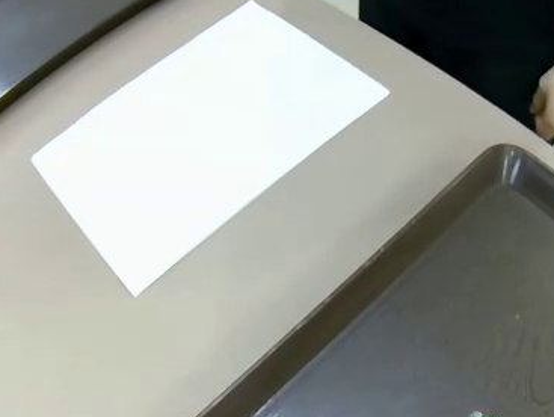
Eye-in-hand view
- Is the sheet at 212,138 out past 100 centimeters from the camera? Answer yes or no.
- no
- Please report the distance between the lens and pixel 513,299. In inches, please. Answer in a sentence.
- Seen from the camera, pixel 513,299 lies at a depth of 15.1 inches.
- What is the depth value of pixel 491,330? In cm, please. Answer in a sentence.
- In this image, the depth of pixel 491,330 is roughly 37.2 centimeters.
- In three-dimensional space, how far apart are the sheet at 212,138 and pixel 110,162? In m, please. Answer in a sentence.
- In the real scene, the sheet at 212,138 and pixel 110,162 are separated by 0.101 meters, point to point.
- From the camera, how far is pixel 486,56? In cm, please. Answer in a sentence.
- Looking through the camera, pixel 486,56 is about 64.6 centimeters away.
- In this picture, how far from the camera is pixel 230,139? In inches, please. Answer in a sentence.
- Measured from the camera, pixel 230,139 is 19.8 inches away.
